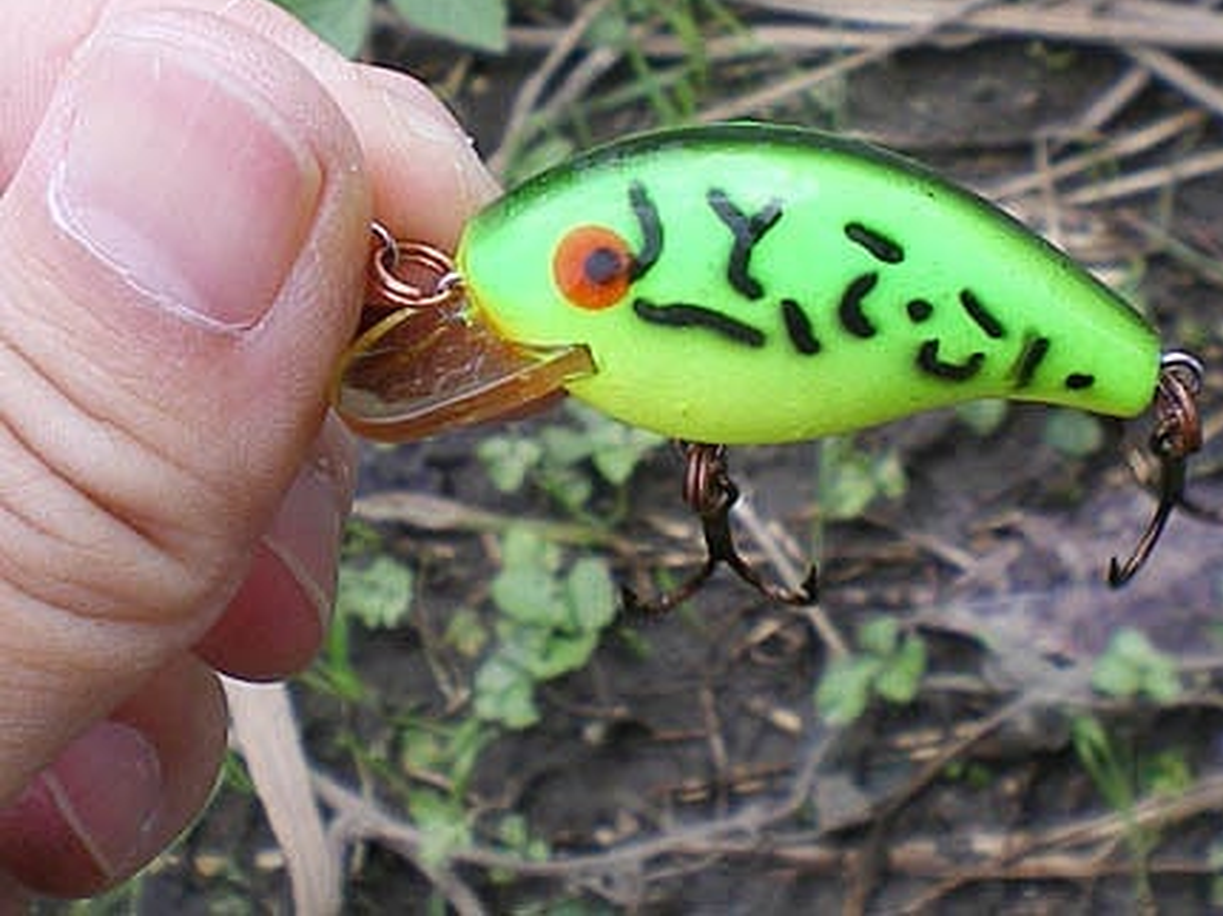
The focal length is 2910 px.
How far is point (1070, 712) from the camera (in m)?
0.22
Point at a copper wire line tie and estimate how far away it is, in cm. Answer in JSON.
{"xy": [402, 265], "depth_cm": 16.2}
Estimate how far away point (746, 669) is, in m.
0.23
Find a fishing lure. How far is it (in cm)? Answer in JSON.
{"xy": [755, 311], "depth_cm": 14.6}
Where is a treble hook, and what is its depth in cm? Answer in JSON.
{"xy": [1173, 462], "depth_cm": 15.3}
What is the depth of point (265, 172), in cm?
14.9
